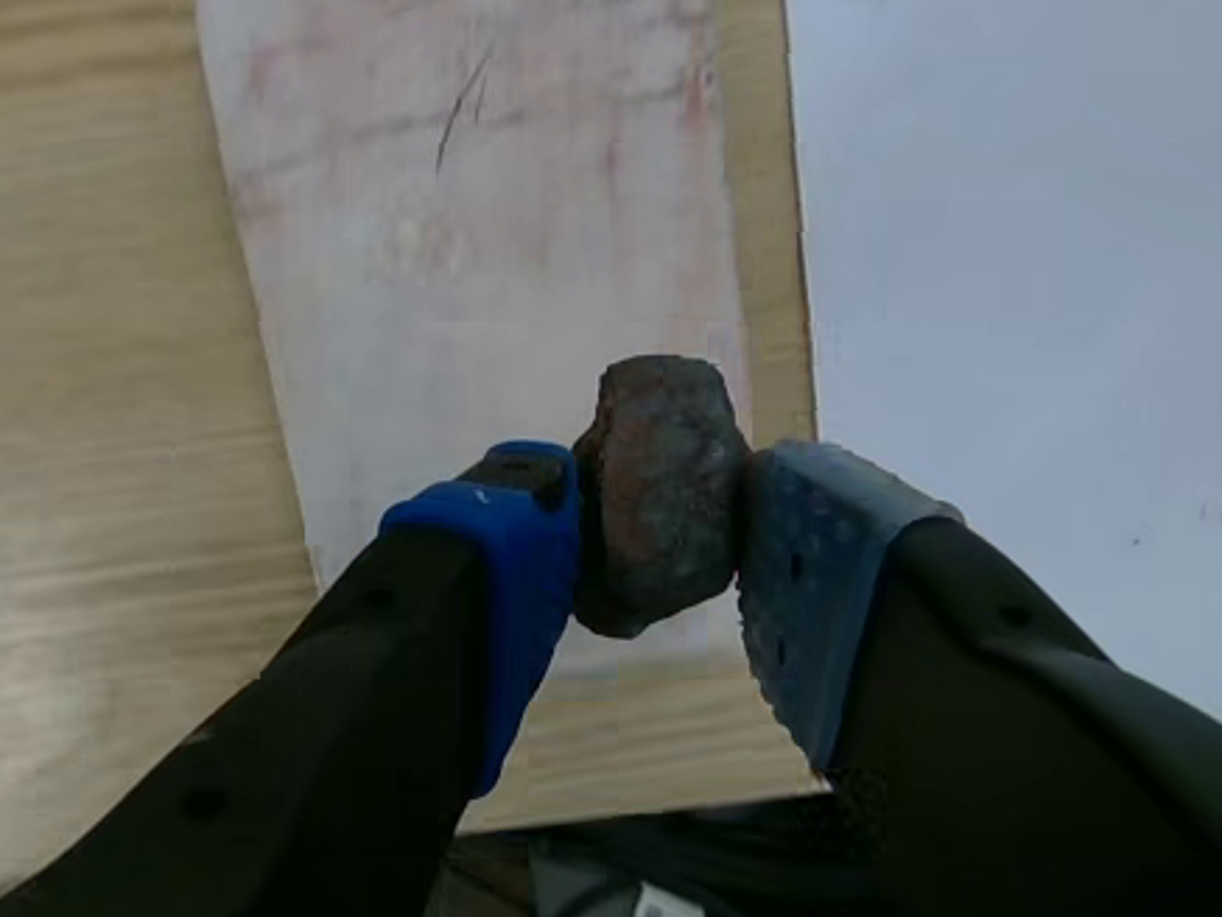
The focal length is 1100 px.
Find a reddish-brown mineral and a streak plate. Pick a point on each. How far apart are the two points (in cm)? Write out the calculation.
Reddish-brown mineral: at (666, 487), depth ~ 13.4 cm
Streak plate: at (476, 205), depth ~ 14.5 cm
Offset in the image plane ~ 4.4 cm
Depth offset = 14.5 - 13.4 = 1.1 cm
Straight-line distance = sqrt(offset in the image plane**2 + depth offset**2) = sqrt(4.4**2 + 1.1**2) = 4.5 cm
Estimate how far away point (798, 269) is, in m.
0.16
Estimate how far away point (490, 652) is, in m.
0.12
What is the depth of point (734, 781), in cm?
17.8
